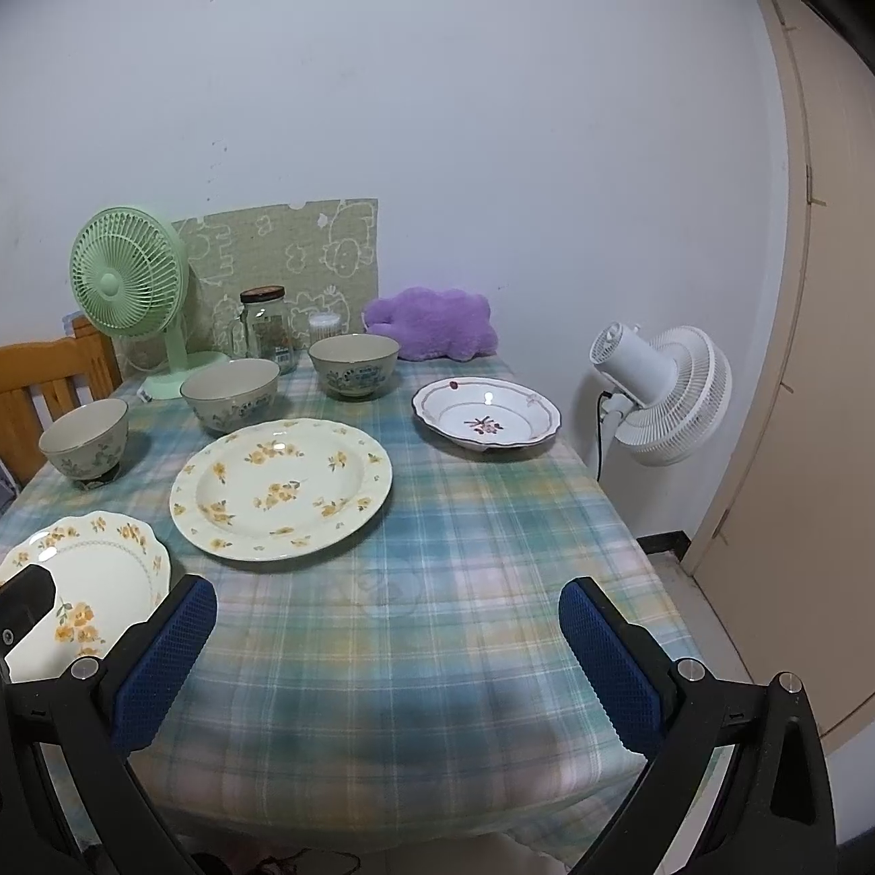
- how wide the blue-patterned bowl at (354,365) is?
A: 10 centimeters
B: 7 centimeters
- A
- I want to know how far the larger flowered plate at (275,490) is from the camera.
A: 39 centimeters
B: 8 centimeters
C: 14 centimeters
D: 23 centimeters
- A
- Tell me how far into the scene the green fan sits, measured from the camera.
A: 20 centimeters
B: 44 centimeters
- B
